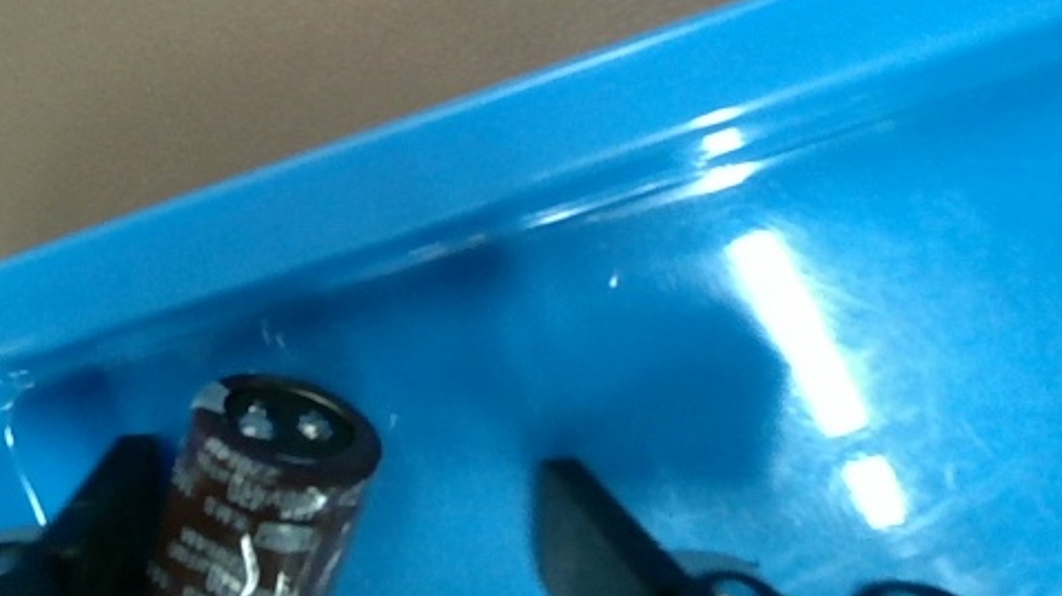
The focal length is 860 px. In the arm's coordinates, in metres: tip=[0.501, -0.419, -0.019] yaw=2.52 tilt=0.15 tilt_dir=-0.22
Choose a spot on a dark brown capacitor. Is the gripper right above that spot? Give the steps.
Dark brown capacitor: pixel (258, 546)
Where the gripper would land: (352, 502)
Offset right in the picture ≈ -0.004 m
Offset up in the picture ≈ 0.017 m, after correcting for the viewing angle (in raw pixels, the point is below the landing spot)
Picture right, in the arm's axes = (cos(yaw), sin(yaw)) = (cos(2.52), sin(2.52)) = (-0.813, 0.582)
Picture up, in the arm's axes = (-sin(yaw), cos(yaw)) = (-0.582, -0.813)
Move = offset right × picture right + offset up × picture up = -0.004 × (-0.813, 0.582) + 0.017 × (-0.582, -0.813) = (-0.007, -0.016) m
New position = tip + move = (0.501, -0.419) + (-0.007, -0.016) = (0.494, -0.435) m
Distance to move = √((-0.007)² + (-0.016)²) = 0.017 m
Lined up (within 0.02 m)? 0.017 < 0.02, so yes
